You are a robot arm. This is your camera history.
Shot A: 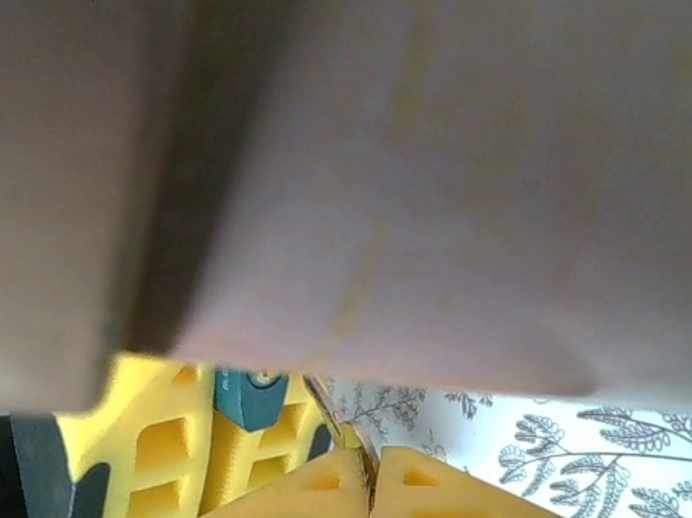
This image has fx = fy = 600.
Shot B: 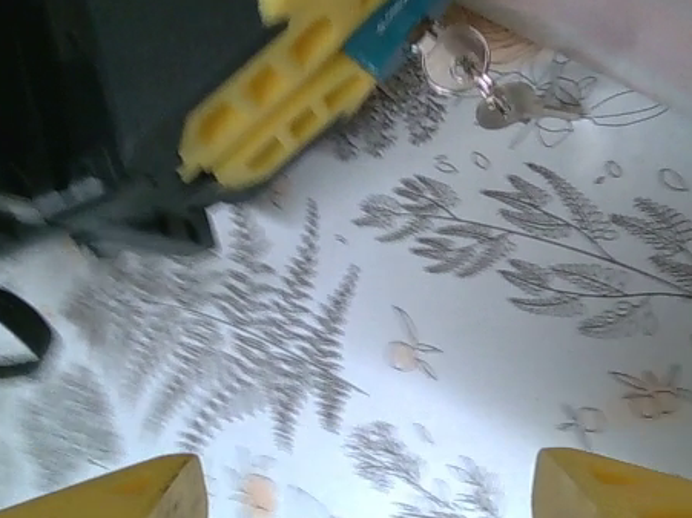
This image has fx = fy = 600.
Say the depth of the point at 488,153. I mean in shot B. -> 0.160 meters
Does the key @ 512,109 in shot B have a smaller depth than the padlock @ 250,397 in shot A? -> nope
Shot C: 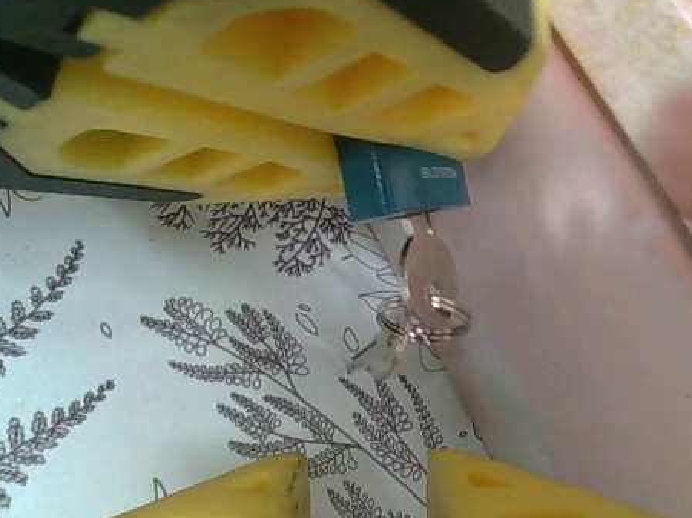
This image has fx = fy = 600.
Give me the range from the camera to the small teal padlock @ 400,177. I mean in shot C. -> 0.080 meters
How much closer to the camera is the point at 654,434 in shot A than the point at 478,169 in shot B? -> 0.043 meters
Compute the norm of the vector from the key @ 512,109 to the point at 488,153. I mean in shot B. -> 0.013 meters
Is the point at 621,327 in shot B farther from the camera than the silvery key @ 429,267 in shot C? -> yep
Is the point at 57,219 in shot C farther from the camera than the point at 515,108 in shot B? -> nope
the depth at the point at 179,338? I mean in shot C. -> 0.118 meters
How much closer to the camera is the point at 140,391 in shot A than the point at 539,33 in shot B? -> 0.039 meters
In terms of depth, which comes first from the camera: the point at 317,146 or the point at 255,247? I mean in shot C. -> the point at 317,146
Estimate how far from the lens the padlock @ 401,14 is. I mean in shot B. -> 0.121 meters
